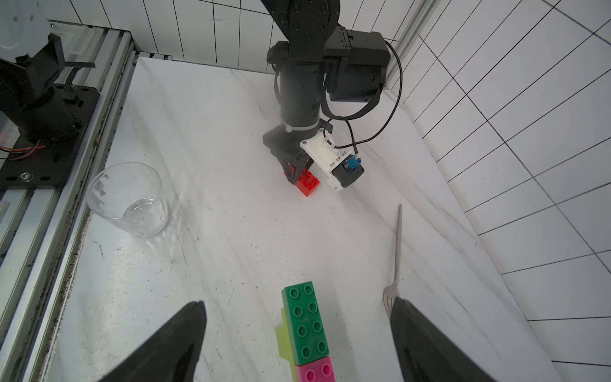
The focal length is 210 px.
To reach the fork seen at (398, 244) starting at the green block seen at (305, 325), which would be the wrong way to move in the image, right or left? Left
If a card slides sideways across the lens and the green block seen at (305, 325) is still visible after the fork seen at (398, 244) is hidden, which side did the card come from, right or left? Right
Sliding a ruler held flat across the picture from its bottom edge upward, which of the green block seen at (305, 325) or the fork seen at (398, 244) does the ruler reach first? The green block
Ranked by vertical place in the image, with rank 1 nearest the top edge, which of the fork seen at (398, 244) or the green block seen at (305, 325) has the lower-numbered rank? The fork
